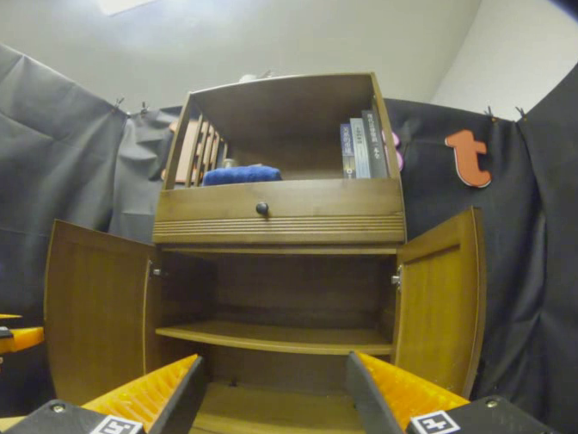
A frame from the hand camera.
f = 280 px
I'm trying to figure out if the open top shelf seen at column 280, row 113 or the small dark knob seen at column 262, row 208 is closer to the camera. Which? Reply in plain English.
Looks like the small dark knob.
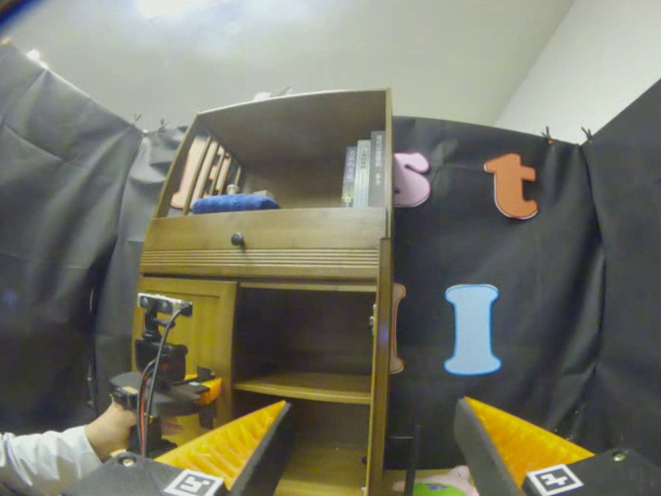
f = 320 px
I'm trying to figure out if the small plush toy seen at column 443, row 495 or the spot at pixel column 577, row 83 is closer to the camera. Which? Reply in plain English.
Looks like the small plush toy seen at column 443, row 495.
